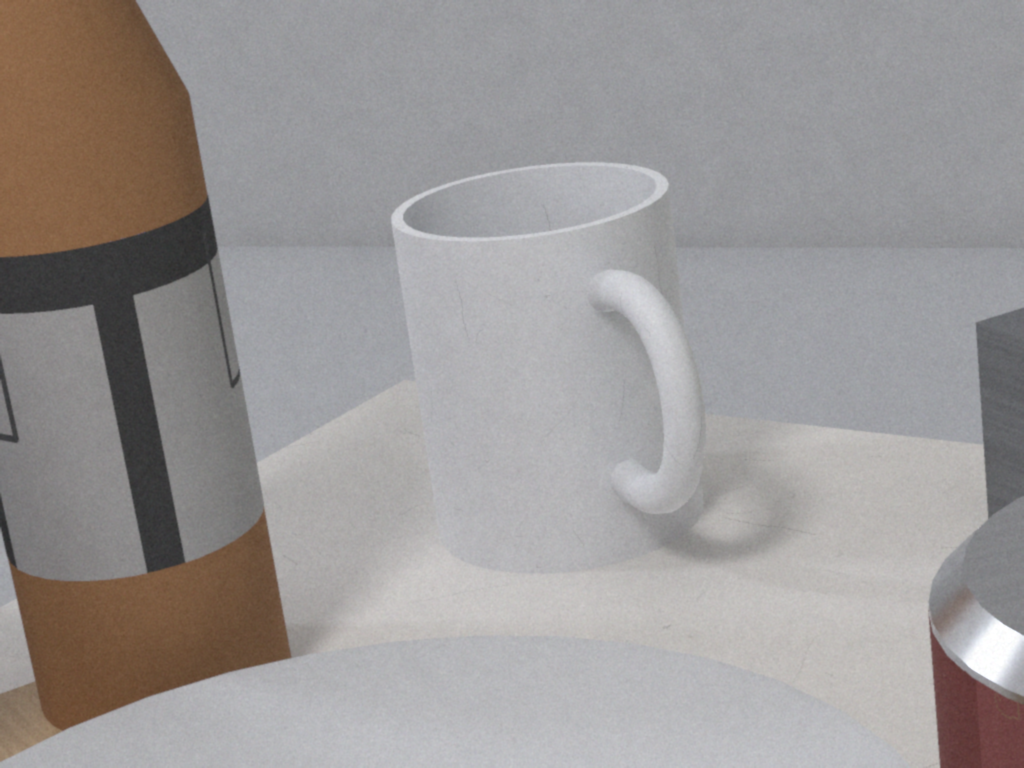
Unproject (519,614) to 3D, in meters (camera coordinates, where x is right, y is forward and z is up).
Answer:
(0.002, 0.538, -0.056)

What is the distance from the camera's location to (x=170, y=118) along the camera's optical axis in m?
0.471

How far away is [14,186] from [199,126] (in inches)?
137.37

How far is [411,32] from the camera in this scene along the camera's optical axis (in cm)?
364.9

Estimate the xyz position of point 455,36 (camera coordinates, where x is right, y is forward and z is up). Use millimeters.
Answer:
(-92, 3617, 568)

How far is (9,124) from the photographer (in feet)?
1.494

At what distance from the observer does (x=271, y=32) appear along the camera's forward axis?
12.345ft

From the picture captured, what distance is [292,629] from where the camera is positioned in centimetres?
54.7

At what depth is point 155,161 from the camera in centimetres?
46.8

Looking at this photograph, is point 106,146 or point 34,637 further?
point 34,637

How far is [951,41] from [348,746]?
294.8 centimetres

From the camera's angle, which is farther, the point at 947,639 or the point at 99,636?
the point at 99,636

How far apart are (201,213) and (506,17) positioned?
313.1cm

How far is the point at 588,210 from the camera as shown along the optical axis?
593 millimetres

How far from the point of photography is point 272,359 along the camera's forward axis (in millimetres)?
3302

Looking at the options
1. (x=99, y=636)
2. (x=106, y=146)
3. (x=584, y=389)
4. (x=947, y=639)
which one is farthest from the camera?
(x=584, y=389)

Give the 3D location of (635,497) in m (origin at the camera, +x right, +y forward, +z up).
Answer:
(0.030, 0.542, -0.028)

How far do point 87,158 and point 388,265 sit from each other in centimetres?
325.1

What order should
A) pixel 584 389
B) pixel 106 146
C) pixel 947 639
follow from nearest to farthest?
pixel 947 639 < pixel 106 146 < pixel 584 389

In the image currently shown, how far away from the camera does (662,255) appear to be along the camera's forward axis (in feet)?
1.807

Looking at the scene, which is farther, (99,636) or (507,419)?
(507,419)

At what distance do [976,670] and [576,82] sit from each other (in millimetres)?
3362

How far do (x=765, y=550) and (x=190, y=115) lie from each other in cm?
18.2
